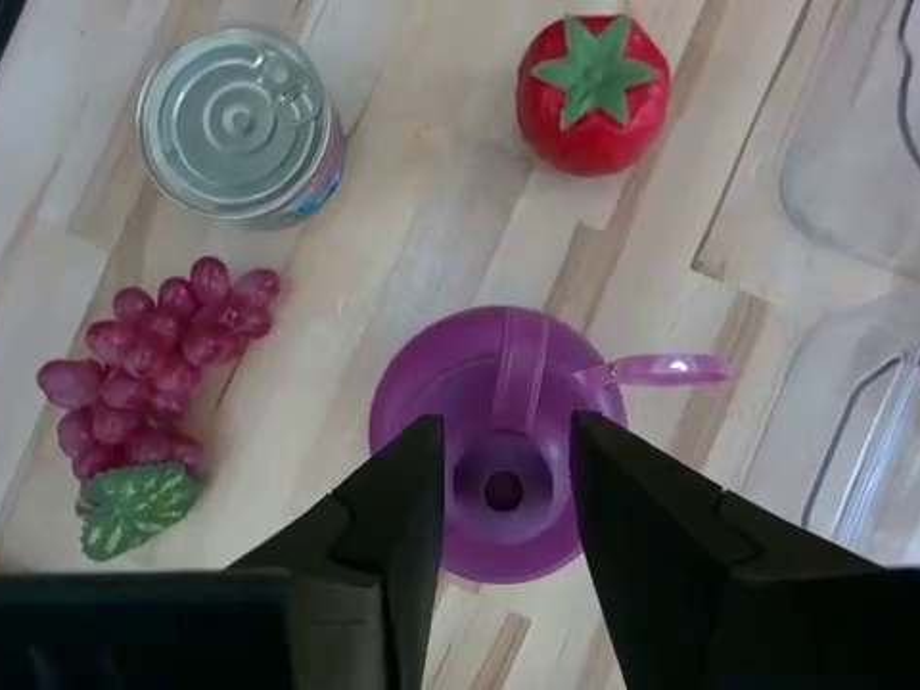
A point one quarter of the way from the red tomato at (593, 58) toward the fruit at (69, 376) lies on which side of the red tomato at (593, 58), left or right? left
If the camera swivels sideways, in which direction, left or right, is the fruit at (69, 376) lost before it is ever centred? right
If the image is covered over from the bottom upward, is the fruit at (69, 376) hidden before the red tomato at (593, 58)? yes
